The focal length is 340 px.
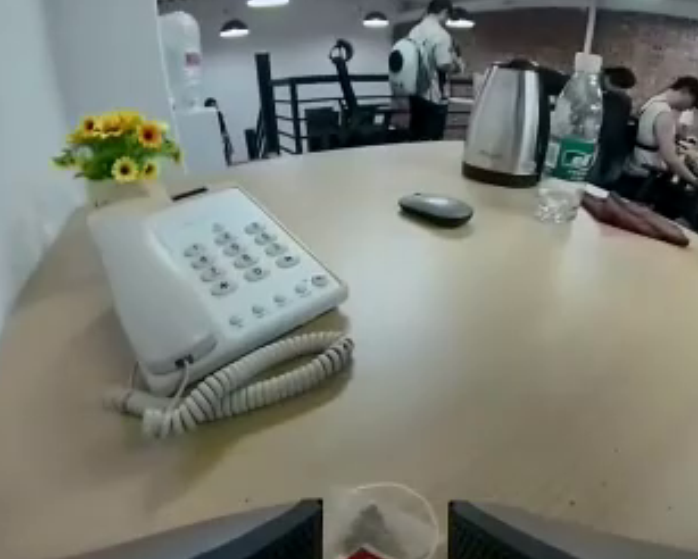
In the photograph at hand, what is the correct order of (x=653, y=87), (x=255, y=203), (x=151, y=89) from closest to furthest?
(x=255, y=203) → (x=151, y=89) → (x=653, y=87)

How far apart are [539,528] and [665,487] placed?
0.521 ft

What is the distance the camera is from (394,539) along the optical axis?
125 millimetres

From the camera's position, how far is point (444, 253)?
0.362 metres

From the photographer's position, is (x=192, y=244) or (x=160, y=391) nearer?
(x=160, y=391)

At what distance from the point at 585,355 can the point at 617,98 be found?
96.73 inches

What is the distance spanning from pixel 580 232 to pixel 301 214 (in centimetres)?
38.3

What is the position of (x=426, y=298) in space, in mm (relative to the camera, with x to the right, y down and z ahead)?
(66, 16, 291)

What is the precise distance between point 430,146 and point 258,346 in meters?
0.794

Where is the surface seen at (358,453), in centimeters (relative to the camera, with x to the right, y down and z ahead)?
(0.4, 9.3, 16.9)

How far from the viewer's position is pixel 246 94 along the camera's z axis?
4750 mm

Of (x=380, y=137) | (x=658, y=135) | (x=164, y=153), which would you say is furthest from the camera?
(x=380, y=137)

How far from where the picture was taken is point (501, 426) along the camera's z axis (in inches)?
6.98

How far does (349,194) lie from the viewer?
534 mm

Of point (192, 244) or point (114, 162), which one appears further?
point (114, 162)

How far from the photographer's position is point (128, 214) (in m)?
0.264

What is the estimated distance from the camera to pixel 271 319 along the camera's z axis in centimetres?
23.7

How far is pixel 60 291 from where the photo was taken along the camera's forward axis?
0.334 metres

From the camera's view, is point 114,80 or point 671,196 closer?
point 114,80

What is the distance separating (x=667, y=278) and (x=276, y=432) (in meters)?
0.457

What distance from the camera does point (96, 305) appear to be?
30.4 centimetres

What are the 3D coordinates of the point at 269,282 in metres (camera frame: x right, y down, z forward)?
(-0.061, 0.002, 0.263)

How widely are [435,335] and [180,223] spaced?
9.55 inches
